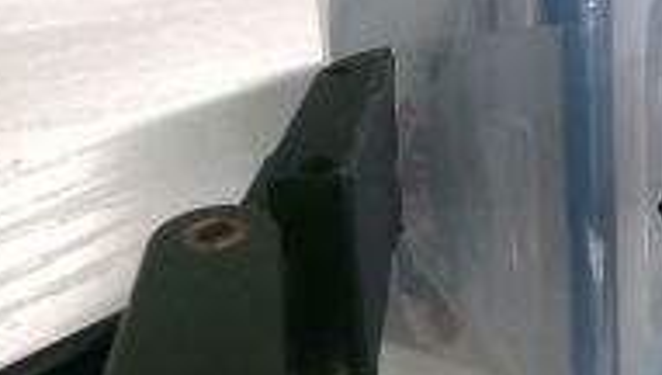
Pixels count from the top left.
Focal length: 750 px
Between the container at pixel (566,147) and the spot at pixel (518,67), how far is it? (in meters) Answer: 0.013 meters.
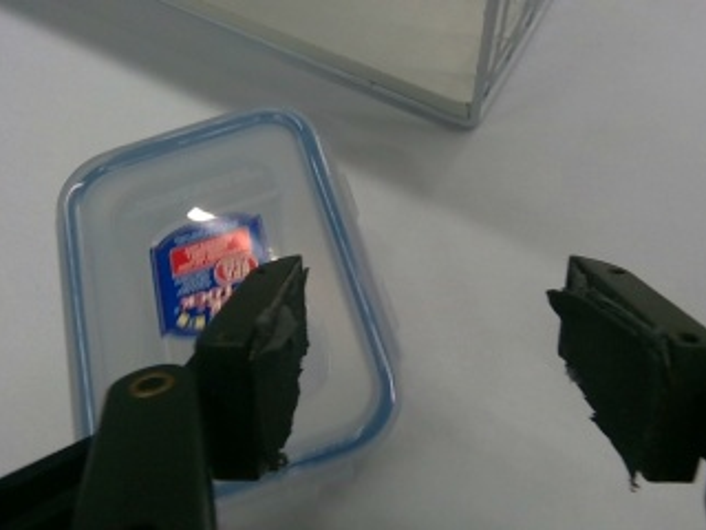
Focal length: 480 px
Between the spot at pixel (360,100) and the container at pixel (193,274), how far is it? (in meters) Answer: 0.129 meters.
